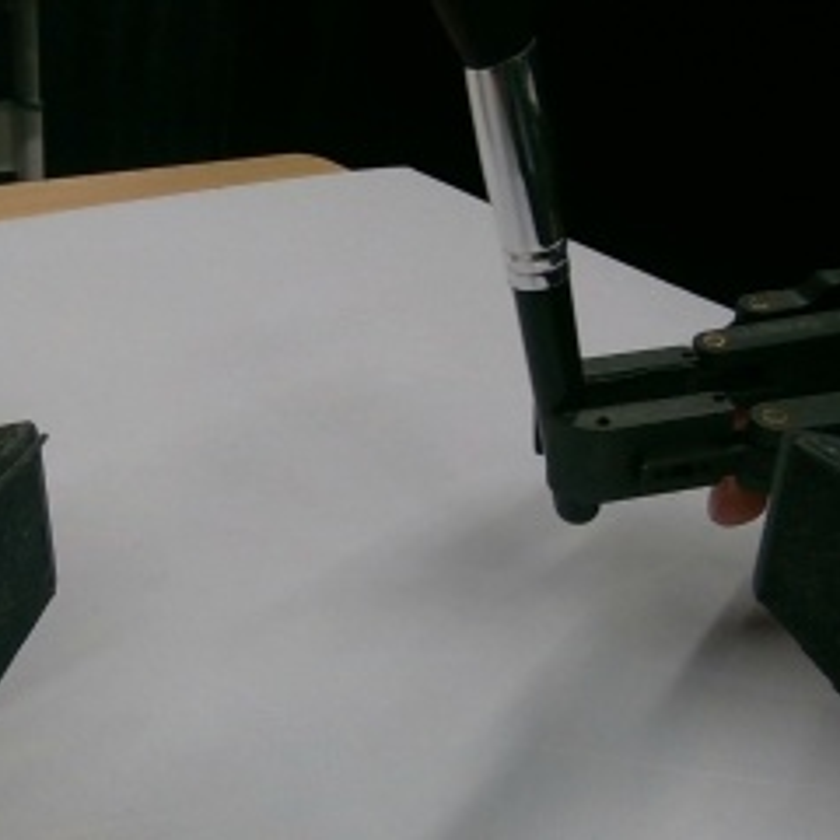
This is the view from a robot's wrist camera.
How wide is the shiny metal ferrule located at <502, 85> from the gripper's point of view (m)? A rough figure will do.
approx. 0.01 m
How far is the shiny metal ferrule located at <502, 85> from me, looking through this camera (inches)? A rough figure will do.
approx. 5 in
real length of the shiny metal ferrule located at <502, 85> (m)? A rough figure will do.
approx. 0.04 m
